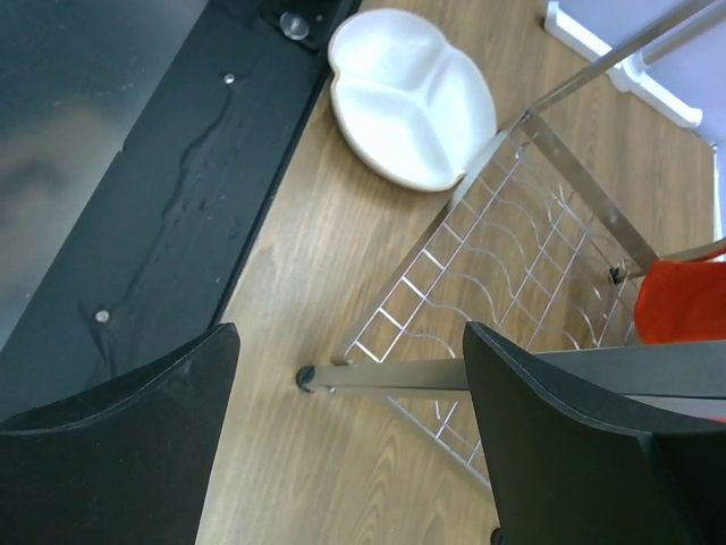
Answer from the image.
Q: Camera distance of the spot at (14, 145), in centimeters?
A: 33.0 cm.
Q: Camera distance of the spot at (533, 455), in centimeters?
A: 8.8 cm.
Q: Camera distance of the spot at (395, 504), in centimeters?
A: 40.4 cm.
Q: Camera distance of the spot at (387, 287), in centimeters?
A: 42.0 cm.
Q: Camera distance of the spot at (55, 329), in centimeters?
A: 31.6 cm.
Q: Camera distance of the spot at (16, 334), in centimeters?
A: 30.5 cm.
